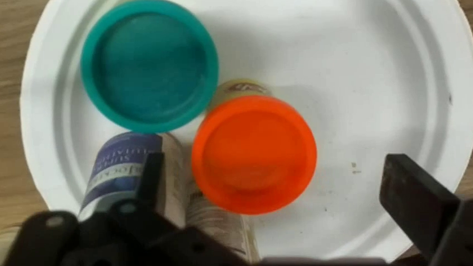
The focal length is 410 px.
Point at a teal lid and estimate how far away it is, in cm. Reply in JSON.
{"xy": [150, 60], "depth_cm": 15.3}
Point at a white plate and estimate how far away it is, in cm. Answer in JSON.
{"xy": [323, 4], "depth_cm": 19.4}
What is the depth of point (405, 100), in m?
0.207
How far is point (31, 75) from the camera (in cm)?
18.6
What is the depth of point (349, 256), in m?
0.230
